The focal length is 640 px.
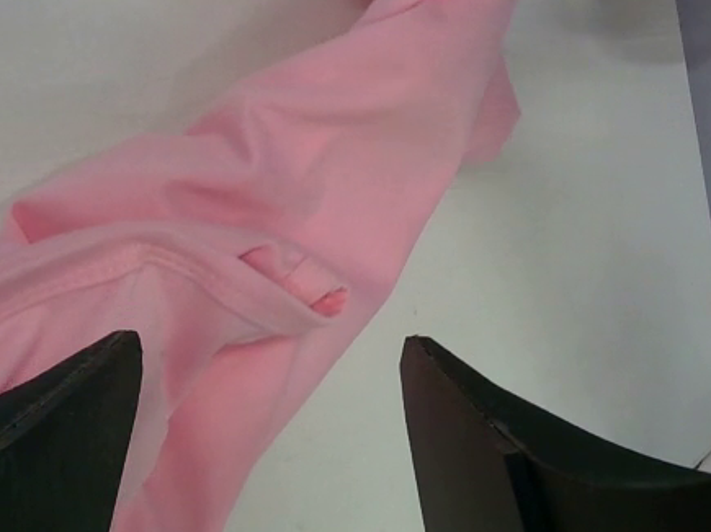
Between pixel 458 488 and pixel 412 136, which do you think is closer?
pixel 458 488

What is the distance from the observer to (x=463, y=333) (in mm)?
378

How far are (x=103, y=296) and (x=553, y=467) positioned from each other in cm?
16.5

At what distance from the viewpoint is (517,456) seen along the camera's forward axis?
0.079 meters

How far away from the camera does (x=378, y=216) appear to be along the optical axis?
0.253 metres

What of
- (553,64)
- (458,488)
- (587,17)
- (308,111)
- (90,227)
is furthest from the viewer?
(587,17)

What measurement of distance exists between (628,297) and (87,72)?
1.391ft

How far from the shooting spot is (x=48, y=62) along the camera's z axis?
23.0 centimetres

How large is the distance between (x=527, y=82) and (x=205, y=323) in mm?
312

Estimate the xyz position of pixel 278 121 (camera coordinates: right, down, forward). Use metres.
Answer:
(-0.027, -0.051, 0.226)

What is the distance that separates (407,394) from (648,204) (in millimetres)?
463

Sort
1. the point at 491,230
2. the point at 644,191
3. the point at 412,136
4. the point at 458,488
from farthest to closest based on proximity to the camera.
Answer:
the point at 644,191, the point at 491,230, the point at 412,136, the point at 458,488

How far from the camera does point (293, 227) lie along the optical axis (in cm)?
23.5

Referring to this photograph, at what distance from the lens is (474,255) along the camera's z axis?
389mm

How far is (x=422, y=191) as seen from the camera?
0.857 feet

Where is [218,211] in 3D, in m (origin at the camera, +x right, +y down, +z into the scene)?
(-0.049, -0.019, 0.224)

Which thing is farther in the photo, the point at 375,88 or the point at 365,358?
the point at 365,358

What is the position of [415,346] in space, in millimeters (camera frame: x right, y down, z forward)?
(12, 17, 136)

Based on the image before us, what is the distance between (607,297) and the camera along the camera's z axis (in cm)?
48.8

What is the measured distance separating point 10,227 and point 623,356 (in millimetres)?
440

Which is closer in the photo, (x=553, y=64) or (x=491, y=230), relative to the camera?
(x=491, y=230)

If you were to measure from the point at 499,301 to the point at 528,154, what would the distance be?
0.336ft

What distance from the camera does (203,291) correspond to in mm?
209
